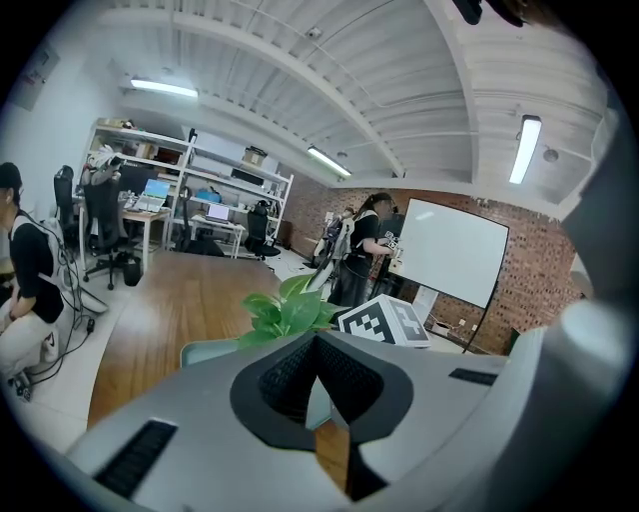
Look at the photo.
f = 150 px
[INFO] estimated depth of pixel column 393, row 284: 2.21 m
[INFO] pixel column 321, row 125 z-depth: 2.30 m
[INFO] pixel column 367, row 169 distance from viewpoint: 3.55 m
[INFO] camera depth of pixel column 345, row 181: 4.05 m
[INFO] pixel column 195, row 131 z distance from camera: 3.17 m
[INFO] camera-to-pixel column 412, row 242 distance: 1.52 m
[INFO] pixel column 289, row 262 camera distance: 3.87 m
